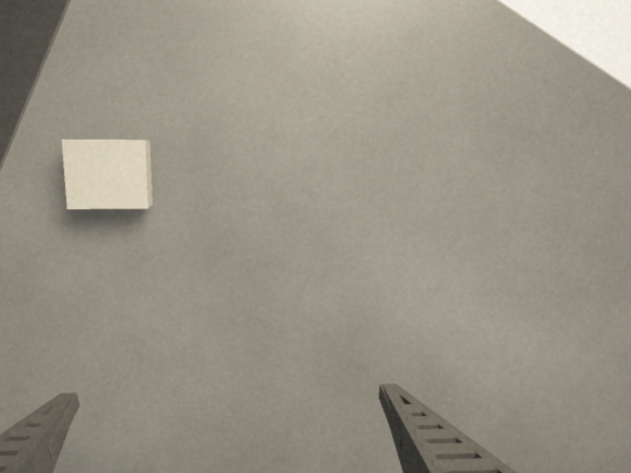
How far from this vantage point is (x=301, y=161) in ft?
0.75

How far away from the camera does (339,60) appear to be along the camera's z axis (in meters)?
0.22

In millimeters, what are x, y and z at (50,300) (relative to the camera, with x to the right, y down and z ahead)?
(-131, 32, 211)

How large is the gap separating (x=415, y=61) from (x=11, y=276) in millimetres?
223

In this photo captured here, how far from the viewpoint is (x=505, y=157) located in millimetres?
253

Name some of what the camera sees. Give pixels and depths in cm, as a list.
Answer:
- block (107,173): 19.1 cm

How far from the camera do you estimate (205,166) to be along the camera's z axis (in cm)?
21.7

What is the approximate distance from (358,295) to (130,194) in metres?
0.13

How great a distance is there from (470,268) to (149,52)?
0.20 metres

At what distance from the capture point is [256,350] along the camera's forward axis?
24.1cm

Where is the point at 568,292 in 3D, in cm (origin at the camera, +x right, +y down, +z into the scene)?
(14.1, 3.2, 27.8)

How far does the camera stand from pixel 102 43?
0.646 ft

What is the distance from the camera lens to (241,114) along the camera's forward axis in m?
0.22

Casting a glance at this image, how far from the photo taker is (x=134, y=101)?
0.20m

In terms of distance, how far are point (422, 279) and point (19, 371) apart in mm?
216
